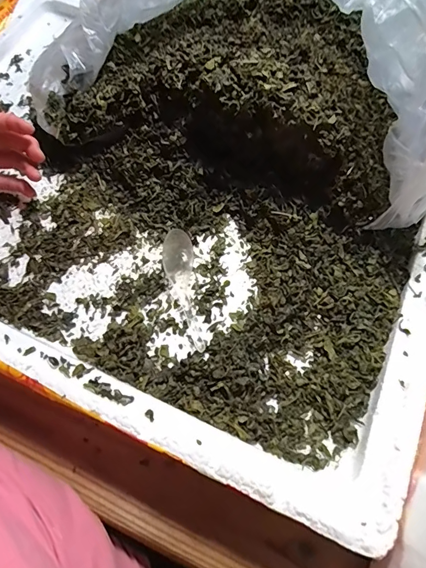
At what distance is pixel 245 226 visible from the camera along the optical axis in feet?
1.305

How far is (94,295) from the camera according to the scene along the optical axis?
0.379 m

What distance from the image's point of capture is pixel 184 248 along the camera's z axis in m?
0.390

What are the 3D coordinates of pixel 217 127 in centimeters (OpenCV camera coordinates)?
(0.4, -15.2, 36.4)

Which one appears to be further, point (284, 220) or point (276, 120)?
point (284, 220)

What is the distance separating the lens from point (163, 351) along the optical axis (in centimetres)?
36.2

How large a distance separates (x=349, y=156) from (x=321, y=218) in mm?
63

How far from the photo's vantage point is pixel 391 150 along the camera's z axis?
32.1 centimetres

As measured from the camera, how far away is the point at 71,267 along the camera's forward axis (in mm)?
386

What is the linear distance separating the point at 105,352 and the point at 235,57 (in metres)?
0.295

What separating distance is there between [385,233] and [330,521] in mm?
252

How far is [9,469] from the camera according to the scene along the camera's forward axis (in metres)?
0.306

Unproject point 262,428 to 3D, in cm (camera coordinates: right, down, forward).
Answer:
(4.1, 11.8, 33.5)

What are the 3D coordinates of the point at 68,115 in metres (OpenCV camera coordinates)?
(-0.146, -0.171, 0.380)

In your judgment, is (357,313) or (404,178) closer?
(404,178)

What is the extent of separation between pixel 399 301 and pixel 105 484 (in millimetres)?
308

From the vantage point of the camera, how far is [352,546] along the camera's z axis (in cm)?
29.0

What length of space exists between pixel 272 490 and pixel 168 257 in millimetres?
217

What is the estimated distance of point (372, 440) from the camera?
32.0 cm

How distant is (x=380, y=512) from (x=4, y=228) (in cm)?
41.5

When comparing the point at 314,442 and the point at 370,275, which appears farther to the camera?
the point at 370,275
